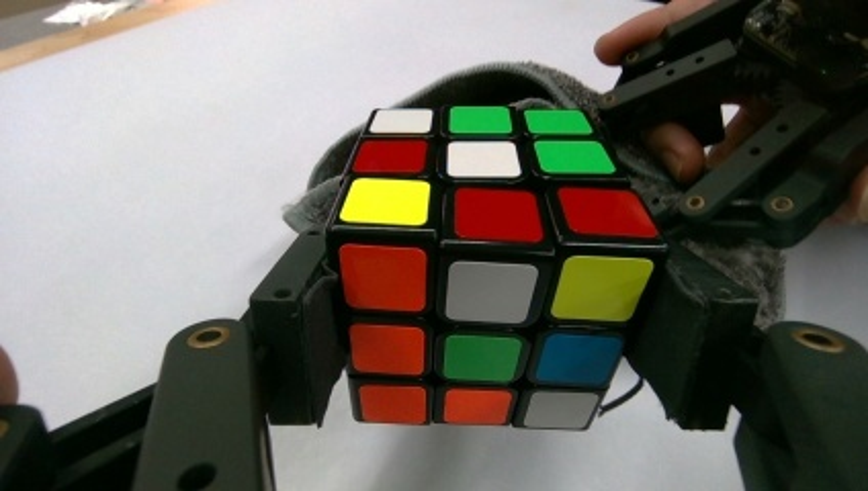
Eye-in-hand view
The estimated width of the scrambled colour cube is 0.055 meters.
